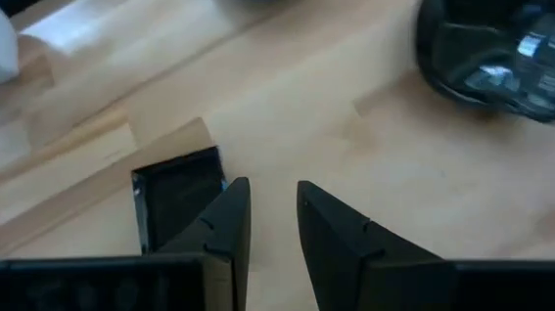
Aligning the TCP with the small square plate seen at <179, 194> requires a shift to the left.
Along the gripper's pointing direction, the small square plate seen at <179, 194> lies ahead of the fingertips by 0.082 meters.
The gripper's vertical error to the small square plate seen at <179, 194>, expressed in its own frame, is 0.048 meters down.
